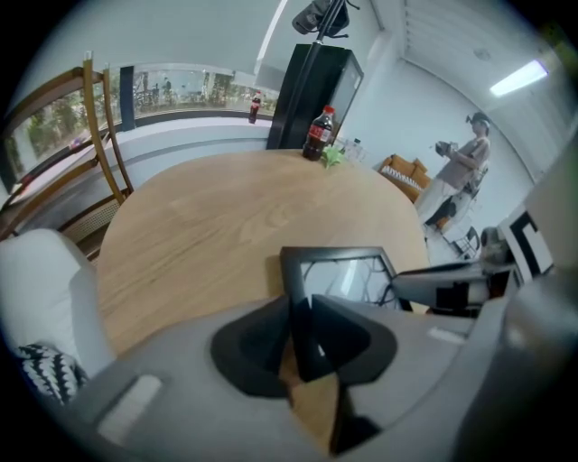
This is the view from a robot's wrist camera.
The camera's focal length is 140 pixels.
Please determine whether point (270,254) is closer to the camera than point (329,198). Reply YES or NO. YES
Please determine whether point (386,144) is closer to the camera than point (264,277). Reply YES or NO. NO
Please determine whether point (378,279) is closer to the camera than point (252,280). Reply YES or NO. NO
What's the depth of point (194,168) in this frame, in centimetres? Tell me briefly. Somewhere near 18.6 cm.
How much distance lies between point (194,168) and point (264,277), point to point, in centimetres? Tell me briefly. About 21.1 cm.
